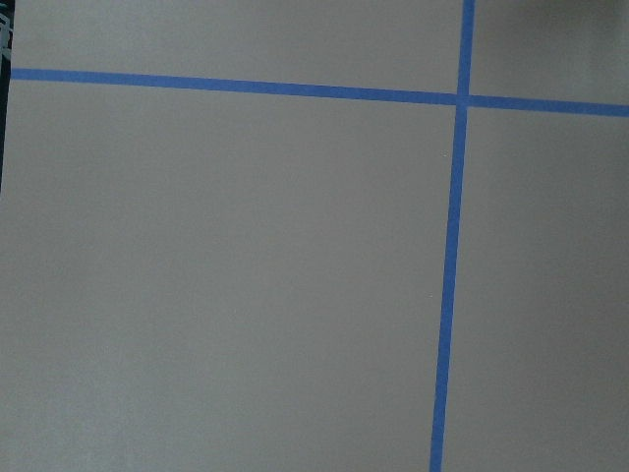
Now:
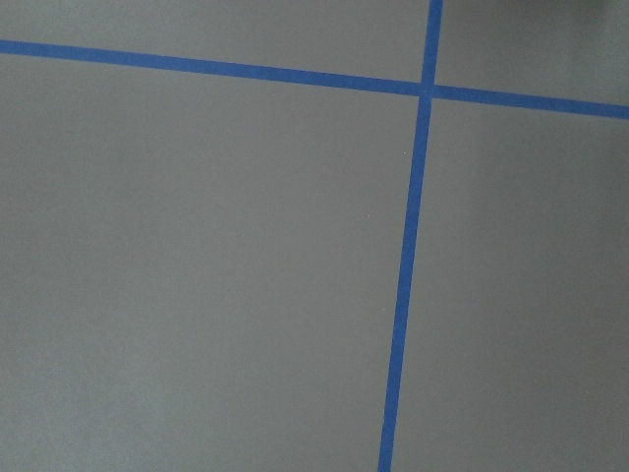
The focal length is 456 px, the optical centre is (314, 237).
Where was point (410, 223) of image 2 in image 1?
[452, 219]
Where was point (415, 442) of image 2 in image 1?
[465, 421]
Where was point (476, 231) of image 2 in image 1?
[513, 224]
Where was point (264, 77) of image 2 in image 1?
[317, 94]
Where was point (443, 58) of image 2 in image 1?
[476, 71]
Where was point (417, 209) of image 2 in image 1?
[458, 207]
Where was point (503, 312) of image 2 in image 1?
[542, 297]
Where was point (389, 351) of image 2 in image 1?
[438, 336]
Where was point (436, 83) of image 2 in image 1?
[471, 93]
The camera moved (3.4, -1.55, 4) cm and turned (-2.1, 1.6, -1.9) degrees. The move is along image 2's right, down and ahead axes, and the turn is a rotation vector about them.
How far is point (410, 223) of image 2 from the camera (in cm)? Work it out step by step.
Same point in image 1: (452, 219)
Lens distortion: small
With the camera's turn undone = (452, 219) rotated by (2.1, -1.6, 1.9) degrees = (439, 207)
Shift in x = 439 − 410 = 29 px
Pixels from centre = 439 − 314 = 125 px
Depth = (focal length × move right − pixels from centre × move ahead) / shift = (456 × 3.4 − 125 × 4) / 29 = (1550.4 − 500) / 29 = 1050.4 / 29 = 36.2 cm
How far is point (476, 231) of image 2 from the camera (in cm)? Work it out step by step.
Same point in image 1: (513, 224)
Lens distortion: small
With the camera's turn undone = (513, 224) rotated by (2.1, -1.6, 1.9) degrees = (499, 214)
Shift in x = 499 − 476 = 23 px
Pixels from centre = 499 − 314 = 185 px
Depth = (focal length × move right − pixels from centre × move ahead) / shift = (456 × 3.4 − 185 × 4) / 23 = (1550.4 − 740) / 23 = 810.4 / 23 = 35.2 cm
